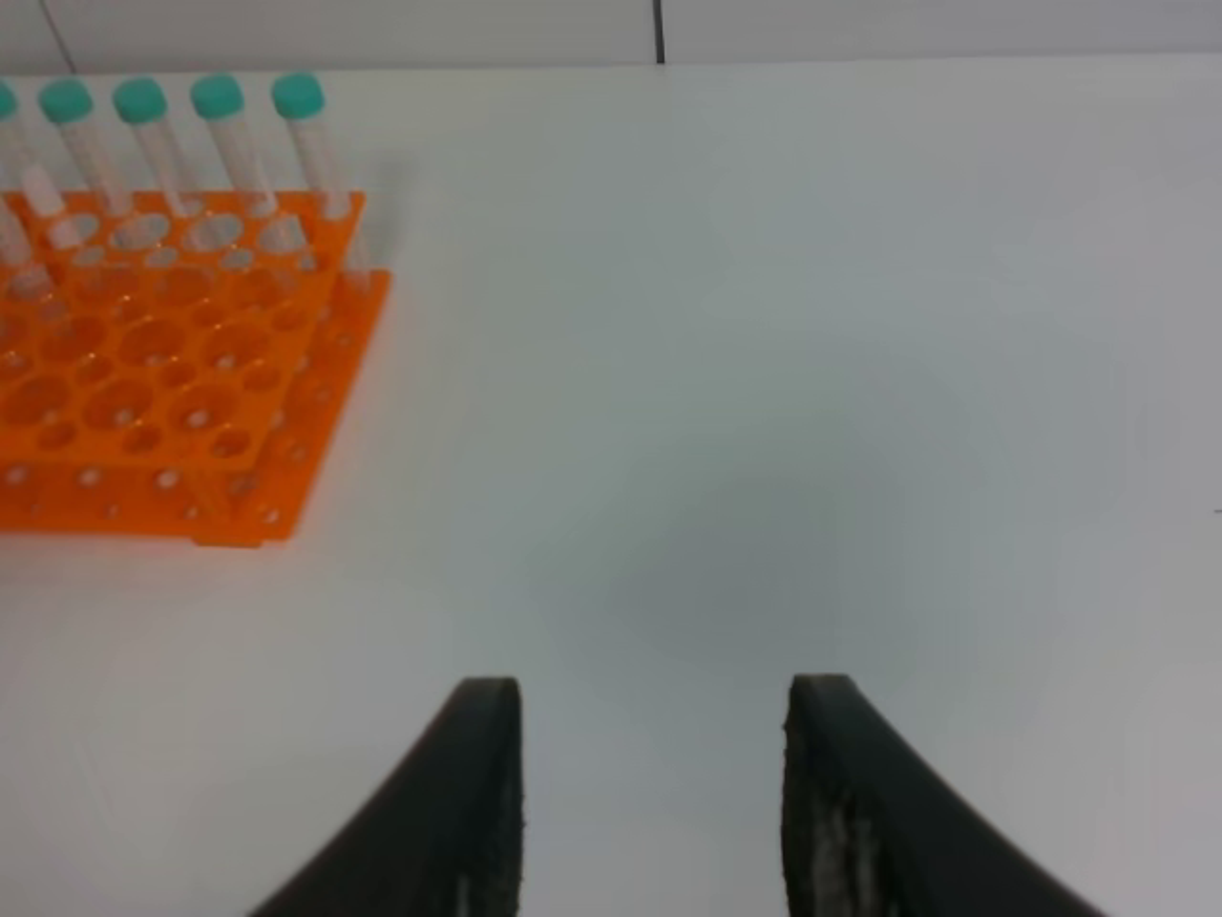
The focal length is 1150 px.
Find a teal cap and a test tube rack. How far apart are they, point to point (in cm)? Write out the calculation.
Teal cap: pixel (65, 104), depth ≈ 49.4 cm
Test tube rack: pixel (176, 383), depth ≈ 45.9 cm
Gap across the image ≈ 13.5 cm
Depth gap = 49.4 − 45.9 = 3.5 cm
Straight-line distance = √(gap across the image² + depth gap²) = √(13.5² + 3.5²) = 13.9 cm
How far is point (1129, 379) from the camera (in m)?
0.474
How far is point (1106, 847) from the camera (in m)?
0.114
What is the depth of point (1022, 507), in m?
0.436
